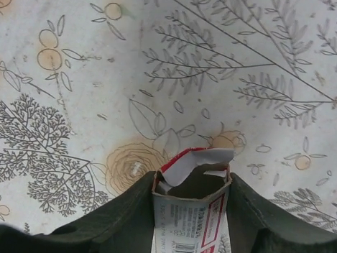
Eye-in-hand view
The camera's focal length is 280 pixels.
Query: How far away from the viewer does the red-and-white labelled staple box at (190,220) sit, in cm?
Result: The range from the camera to the red-and-white labelled staple box at (190,220) is 13 centimeters.
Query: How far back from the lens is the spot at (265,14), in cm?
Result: From where the picture was taken, the spot at (265,14) is about 14 centimeters away.
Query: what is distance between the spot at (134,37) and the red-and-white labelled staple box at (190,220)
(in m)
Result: The spot at (134,37) and the red-and-white labelled staple box at (190,220) are 0.09 meters apart.
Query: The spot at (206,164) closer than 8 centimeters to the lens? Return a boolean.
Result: False
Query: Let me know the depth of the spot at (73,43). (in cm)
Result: The distance between the lens and the spot at (73,43) is 15 centimeters.
